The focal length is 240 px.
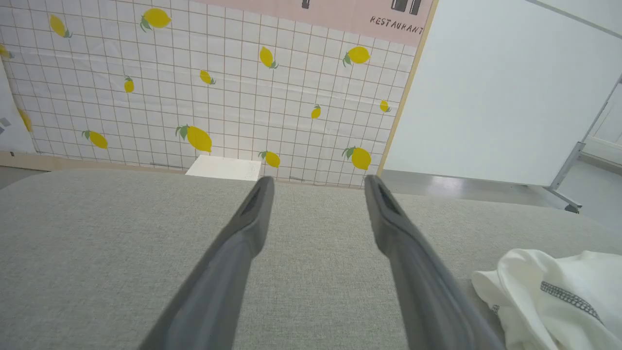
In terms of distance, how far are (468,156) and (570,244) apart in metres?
0.925

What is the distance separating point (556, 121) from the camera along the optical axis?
3.769 feet

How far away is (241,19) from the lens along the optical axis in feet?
2.246

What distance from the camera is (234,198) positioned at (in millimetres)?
343

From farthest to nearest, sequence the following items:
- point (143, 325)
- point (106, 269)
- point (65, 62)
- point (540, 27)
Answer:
point (540, 27), point (65, 62), point (106, 269), point (143, 325)

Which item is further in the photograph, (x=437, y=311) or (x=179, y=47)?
(x=179, y=47)

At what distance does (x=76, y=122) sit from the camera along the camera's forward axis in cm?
77.9

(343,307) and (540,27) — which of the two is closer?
(343,307)

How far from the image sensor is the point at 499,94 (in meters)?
1.051

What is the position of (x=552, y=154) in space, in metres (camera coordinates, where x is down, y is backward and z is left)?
(-0.059, -1.244, -1.319)

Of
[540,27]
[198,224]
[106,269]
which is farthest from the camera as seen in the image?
[540,27]

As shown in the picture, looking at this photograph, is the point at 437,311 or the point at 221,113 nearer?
the point at 437,311

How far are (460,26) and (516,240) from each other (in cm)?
90.0

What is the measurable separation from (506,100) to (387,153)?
2.179ft

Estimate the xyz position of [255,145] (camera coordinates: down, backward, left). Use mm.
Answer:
(-77, -874, 199)

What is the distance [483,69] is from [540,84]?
1.061 ft

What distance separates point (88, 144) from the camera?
819 millimetres

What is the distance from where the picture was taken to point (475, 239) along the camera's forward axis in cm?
33.4

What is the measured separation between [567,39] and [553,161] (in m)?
0.648

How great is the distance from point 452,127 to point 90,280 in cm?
127.8

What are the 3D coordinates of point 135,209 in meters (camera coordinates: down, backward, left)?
(0.055, -0.292, 0.216)

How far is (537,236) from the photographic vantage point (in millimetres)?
368

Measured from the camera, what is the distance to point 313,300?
0.213 meters
